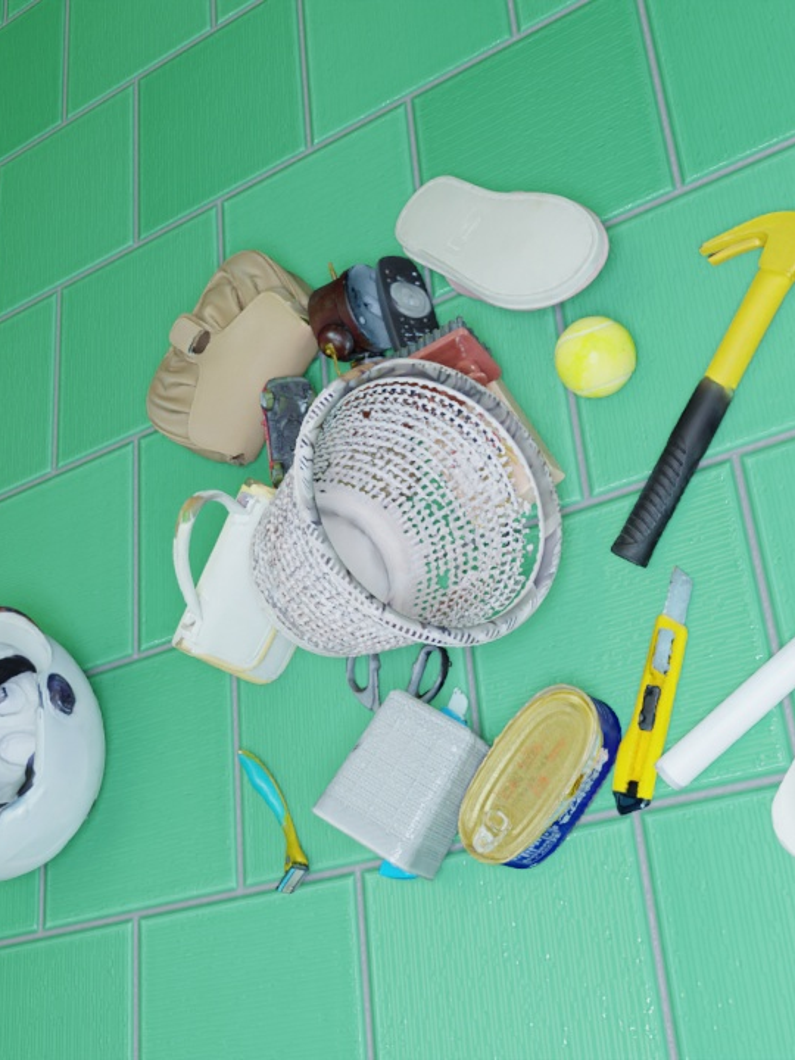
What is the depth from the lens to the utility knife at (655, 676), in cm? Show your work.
Edges: (681, 569), (626, 813)
True size across the view ≈ 18.6 cm
Size in pixels = √((681 - 626)² + (813 - 569)²) = 250 px
Focal length ≈ 1350 px
Depth = focal length · true size / size in pixels = 1350 · 18.6 / 250 = 100.4 cm
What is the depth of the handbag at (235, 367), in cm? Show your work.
Edges: (285, 269), (181, 445)
True size across the view ≈ 20.0 cm
Size in pixels = √((285 - 181)² + (445 - 269)²) = 204 px
Depth = focal length · true size / size in pixels = 1350 · 20.0 / 204 = 132.4 cm
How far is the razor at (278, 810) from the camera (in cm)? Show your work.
Edges: (248, 750), (290, 893)
True size across the view ≈ 12.8 cm
Size in pixels = √((290 - 248)² + (893 - 750)²) = 149 px
Depth = focal length · true size / size in pixels = 1350 · 12.8 / 149 = 116.0 cm
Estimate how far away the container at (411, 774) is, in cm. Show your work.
Edges: (454, 718), (370, 851)
True size across the view ≈ 12.1 cm
Size in pixels = √((454 - 370)² + (851 - 718)²) = 157 px
Depth = focal length · true size / size in pixels = 1350 · 12.1 / 157 = 104.0 cm
